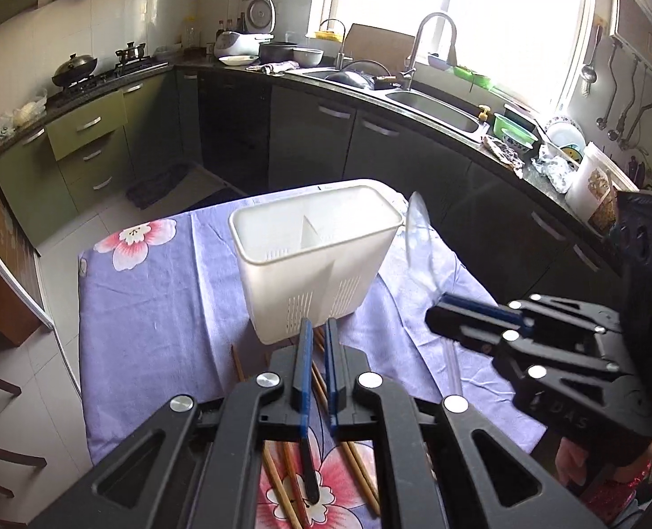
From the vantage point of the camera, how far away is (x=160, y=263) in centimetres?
35.1

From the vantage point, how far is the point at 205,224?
412mm

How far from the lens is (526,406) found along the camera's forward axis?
0.077m

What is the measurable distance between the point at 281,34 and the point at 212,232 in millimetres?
1445

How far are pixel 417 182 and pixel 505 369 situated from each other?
0.822 meters

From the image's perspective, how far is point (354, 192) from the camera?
25.9 cm

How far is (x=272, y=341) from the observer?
0.979 ft

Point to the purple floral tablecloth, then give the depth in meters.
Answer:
[149,324], 0.289 meters

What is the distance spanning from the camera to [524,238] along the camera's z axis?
67.9 centimetres

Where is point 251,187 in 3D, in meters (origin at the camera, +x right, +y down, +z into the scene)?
(-0.403, -0.419, 1.423)

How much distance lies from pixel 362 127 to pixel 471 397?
32.47 inches

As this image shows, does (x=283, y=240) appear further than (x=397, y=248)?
No

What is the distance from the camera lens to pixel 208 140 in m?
1.411

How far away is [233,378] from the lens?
0.270 metres

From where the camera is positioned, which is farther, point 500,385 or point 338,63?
point 338,63

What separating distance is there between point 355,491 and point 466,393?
182mm

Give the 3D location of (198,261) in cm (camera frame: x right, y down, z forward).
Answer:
(-18.2, -0.4, 36.2)

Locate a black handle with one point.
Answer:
[308,472]

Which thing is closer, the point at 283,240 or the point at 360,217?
the point at 283,240
